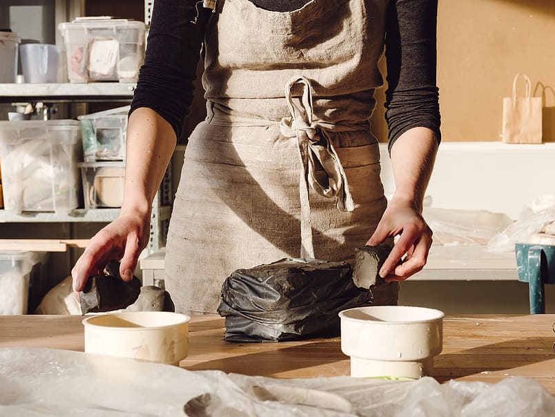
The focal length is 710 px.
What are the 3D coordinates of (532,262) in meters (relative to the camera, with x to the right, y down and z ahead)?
(0.68, 0.14, 1.89)

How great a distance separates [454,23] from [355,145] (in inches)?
76.9

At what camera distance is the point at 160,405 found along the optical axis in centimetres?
62

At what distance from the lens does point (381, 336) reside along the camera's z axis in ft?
2.40

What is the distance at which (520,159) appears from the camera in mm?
3046

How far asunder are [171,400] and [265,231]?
2.48 ft

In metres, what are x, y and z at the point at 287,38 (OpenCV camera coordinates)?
(0.02, -0.31, 1.31)

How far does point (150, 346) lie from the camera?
73 centimetres

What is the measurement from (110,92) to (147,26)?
28 centimetres

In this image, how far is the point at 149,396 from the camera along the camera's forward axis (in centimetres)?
65

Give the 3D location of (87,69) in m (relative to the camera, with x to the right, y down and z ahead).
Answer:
(-0.69, -0.51, 2.59)

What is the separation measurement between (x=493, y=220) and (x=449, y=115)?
55cm

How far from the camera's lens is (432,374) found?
78 cm

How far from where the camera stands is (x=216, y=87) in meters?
1.42

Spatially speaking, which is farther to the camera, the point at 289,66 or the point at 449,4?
the point at 449,4

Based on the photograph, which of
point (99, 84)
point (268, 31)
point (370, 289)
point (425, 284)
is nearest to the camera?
point (370, 289)

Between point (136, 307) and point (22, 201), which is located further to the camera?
point (22, 201)

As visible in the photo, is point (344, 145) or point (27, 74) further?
point (27, 74)

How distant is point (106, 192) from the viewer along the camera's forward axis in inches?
105

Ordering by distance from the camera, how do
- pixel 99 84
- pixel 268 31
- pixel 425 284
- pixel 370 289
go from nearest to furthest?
pixel 370 289
pixel 268 31
pixel 99 84
pixel 425 284

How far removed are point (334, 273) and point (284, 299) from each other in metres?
0.09

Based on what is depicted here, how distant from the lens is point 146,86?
1308mm

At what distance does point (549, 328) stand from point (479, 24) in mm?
2311
